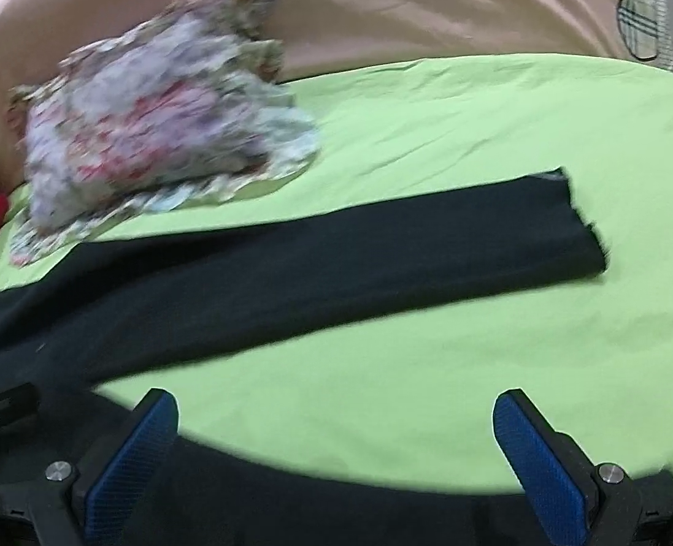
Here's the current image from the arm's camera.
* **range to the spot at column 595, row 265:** 20 cm
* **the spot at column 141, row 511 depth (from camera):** 16 cm
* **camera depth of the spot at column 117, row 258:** 30 cm
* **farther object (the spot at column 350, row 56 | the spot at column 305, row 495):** the spot at column 350, row 56
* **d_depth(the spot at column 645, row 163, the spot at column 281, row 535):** 12 cm
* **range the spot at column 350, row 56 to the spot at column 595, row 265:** 38 cm
